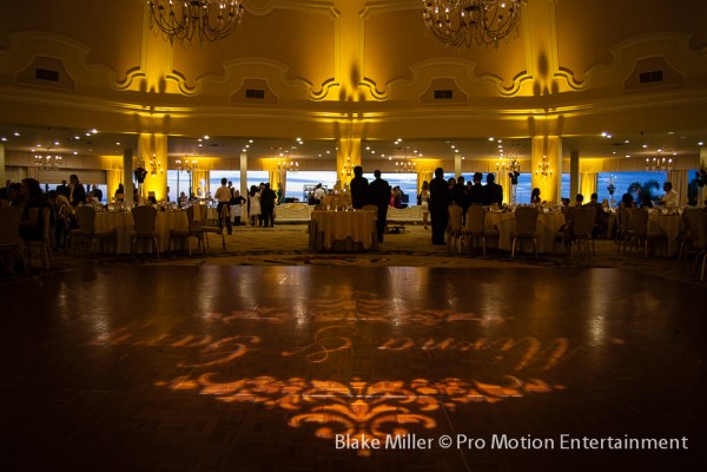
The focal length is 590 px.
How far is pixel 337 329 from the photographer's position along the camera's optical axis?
170 inches

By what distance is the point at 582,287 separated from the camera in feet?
21.2

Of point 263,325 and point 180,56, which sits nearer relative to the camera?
point 263,325

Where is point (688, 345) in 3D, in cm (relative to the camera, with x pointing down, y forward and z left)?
(72, 394, -223)

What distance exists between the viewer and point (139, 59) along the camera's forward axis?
48.7ft

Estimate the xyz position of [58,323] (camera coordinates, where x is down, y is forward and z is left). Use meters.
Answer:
(0.66, 4.46, 2.22)

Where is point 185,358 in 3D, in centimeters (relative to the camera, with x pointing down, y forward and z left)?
(73, 356, 101)

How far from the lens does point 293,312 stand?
4949 mm

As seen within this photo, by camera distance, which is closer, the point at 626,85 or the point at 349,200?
the point at 349,200

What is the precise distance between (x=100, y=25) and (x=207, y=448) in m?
13.9

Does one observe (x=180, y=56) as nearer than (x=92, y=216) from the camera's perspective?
No

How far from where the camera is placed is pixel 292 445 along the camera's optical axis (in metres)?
2.34

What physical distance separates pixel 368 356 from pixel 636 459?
167 centimetres

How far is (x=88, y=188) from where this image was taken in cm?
2547

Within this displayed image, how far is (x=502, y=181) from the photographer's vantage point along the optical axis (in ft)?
82.8

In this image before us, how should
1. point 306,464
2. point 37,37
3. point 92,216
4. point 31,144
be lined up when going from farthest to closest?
point 31,144 > point 37,37 > point 92,216 > point 306,464

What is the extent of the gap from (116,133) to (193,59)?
2.80 m

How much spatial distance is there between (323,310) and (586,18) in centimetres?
1186

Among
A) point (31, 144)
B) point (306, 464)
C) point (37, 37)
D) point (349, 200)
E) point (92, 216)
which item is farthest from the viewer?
point (31, 144)

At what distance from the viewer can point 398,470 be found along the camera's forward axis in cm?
215

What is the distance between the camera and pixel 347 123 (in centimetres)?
1617

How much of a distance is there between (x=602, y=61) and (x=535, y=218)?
687cm

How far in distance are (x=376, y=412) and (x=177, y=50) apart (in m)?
14.3
